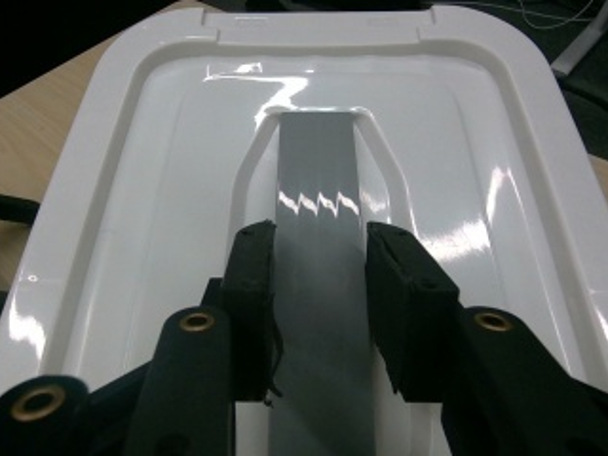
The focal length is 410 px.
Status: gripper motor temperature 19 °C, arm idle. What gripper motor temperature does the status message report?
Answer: 19 °C
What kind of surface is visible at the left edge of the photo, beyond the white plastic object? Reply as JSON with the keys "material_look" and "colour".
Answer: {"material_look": "wood", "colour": "light brown"}
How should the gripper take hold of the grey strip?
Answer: Centre the jaws on either side of the strip and close them gently on its long edges.
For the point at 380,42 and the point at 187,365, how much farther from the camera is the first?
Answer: about 0.101 m
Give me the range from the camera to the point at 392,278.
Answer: about 0.080 m
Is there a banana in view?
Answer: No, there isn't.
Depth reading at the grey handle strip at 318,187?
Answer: about 0.108 m
